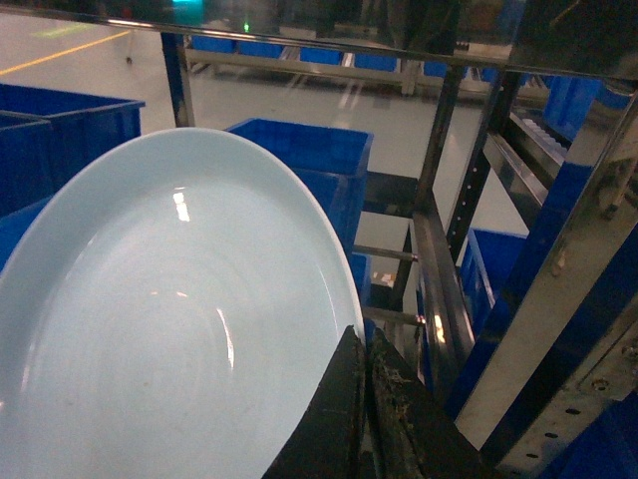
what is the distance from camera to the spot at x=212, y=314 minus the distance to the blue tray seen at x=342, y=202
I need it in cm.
-42.1 cm
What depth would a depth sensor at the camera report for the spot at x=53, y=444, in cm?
14.7 cm
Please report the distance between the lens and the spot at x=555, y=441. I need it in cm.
41.6 cm
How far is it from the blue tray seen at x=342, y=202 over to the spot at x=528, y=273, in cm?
32.8 cm
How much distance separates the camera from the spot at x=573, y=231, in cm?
23.6 cm
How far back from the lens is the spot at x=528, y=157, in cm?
76.3 cm
